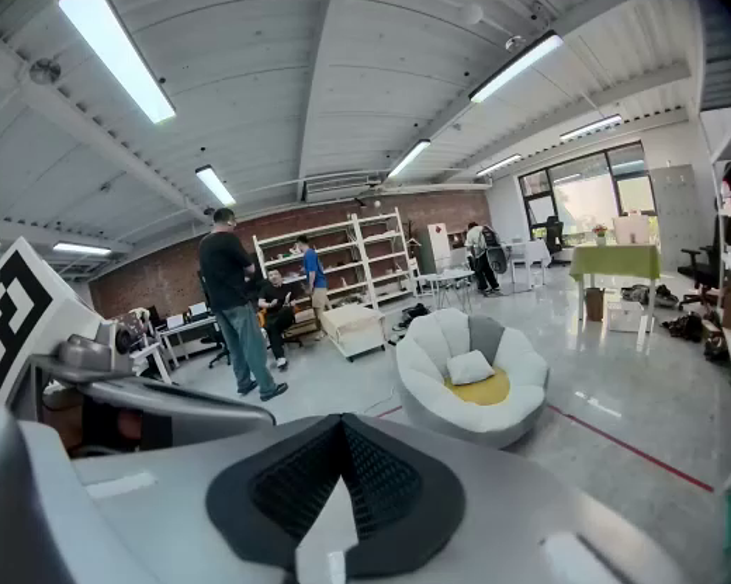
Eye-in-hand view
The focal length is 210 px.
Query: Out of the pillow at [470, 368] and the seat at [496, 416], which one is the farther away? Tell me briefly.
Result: The pillow.
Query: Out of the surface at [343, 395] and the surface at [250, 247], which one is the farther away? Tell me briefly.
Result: The surface at [250, 247].
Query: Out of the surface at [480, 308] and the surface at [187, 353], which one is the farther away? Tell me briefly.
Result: The surface at [187, 353].
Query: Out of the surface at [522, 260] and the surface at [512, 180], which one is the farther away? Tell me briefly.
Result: The surface at [512, 180].
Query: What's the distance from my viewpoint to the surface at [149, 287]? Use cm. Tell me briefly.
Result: Maybe 332 cm.
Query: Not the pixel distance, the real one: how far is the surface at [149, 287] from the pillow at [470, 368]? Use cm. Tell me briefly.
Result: roughly 575 cm
